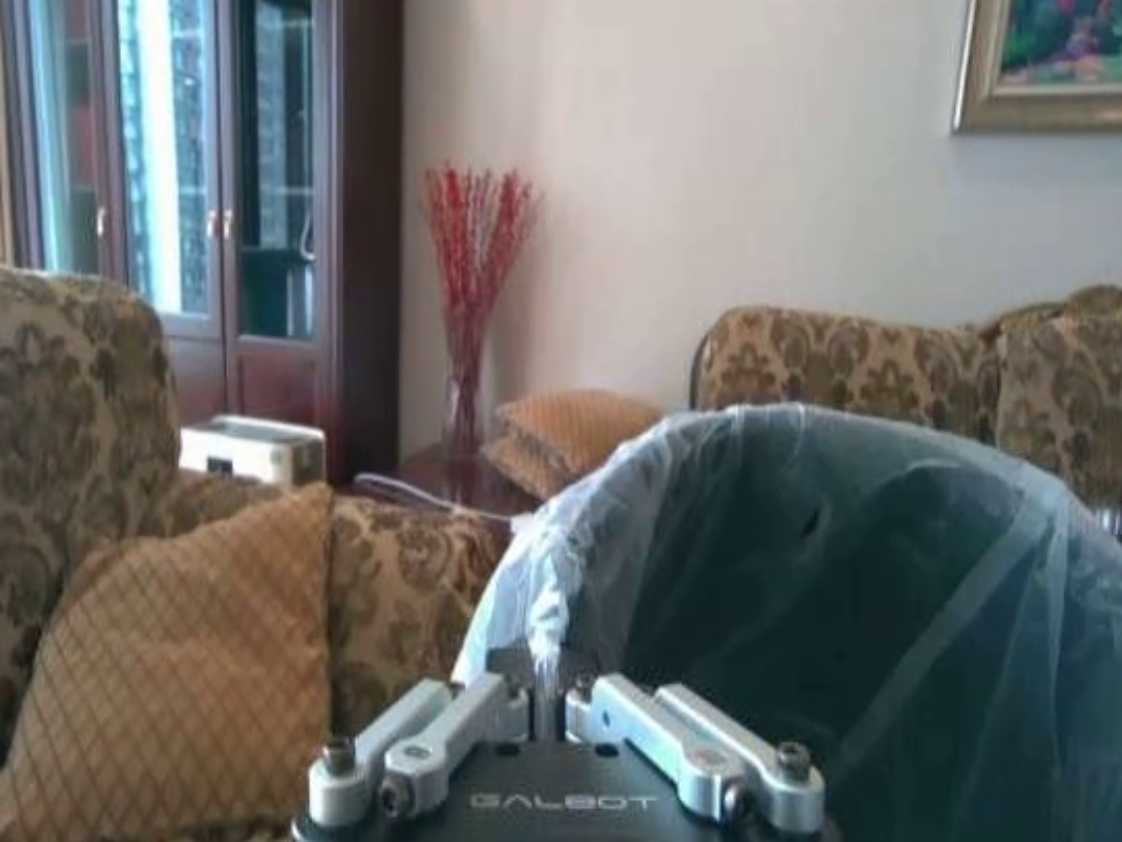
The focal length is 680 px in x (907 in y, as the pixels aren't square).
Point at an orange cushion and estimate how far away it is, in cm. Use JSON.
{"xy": [169, 662], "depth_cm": 92.7}
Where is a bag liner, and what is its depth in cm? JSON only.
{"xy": [551, 579], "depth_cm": 22.0}
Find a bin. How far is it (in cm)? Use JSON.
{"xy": [873, 645], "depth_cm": 28.0}
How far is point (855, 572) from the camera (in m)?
0.278
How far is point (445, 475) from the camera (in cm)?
215.5
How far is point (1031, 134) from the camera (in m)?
1.920
